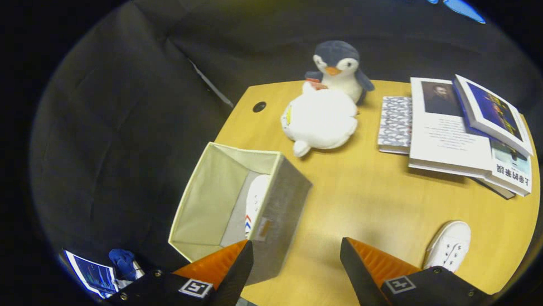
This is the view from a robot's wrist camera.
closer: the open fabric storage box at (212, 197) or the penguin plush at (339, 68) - The penguin plush
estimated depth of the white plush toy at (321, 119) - 372 mm
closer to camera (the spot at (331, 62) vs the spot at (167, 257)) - The spot at (331, 62)
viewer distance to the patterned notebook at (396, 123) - 336 mm
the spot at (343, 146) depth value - 426 mm
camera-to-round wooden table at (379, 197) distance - 317 mm
